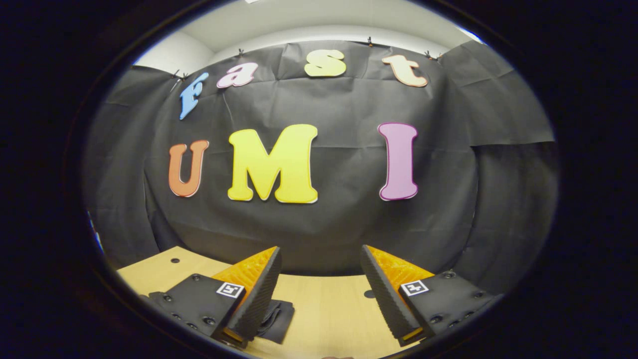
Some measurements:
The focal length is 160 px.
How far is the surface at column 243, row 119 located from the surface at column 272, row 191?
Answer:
About 34.7 cm
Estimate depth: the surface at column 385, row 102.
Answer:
About 50.5 cm
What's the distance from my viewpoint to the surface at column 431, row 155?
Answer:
About 49.6 cm
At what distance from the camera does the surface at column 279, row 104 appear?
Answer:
About 52.6 cm
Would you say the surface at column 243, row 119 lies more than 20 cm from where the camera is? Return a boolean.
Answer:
True
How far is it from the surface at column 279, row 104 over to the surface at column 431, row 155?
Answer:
About 62.0 cm
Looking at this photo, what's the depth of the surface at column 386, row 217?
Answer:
About 51.3 cm
